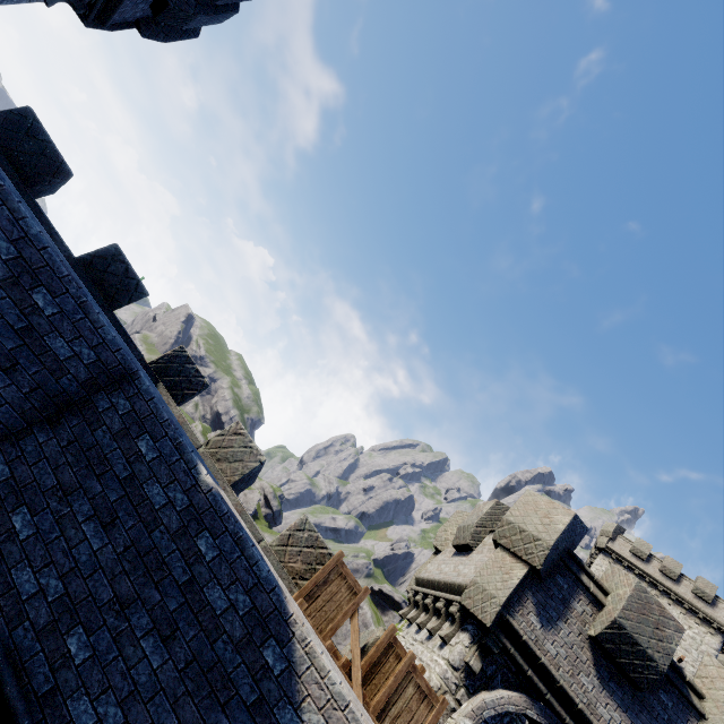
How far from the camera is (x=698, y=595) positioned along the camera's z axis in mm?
32844

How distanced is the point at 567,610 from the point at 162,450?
980 centimetres

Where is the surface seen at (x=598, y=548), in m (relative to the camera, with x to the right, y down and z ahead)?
(24.82, 19.49, 37.91)

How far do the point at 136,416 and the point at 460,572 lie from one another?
9.66 meters

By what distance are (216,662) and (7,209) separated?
5890 mm

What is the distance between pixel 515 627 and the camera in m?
8.33

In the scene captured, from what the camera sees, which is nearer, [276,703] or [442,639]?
[276,703]

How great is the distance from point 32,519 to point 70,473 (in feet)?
1.98

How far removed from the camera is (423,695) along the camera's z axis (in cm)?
738

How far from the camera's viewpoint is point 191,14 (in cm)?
895

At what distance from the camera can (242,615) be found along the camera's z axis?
430cm

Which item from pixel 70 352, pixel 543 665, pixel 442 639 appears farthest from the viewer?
pixel 442 639

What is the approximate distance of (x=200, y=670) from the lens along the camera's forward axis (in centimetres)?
402

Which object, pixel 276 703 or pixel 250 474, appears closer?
pixel 276 703

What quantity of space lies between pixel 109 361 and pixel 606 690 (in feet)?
39.6

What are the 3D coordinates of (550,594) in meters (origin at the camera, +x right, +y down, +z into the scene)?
(4.60, 5.67, 8.84)

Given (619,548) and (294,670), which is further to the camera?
(619,548)

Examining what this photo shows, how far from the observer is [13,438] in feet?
15.7

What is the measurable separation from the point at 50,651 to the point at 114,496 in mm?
1591

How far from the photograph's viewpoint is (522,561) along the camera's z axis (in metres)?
9.08

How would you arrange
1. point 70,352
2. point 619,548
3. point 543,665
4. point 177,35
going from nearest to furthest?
1. point 70,352
2. point 543,665
3. point 177,35
4. point 619,548

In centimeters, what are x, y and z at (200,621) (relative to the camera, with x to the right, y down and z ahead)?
(-188, 302, 421)

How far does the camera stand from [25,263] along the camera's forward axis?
4.58 meters
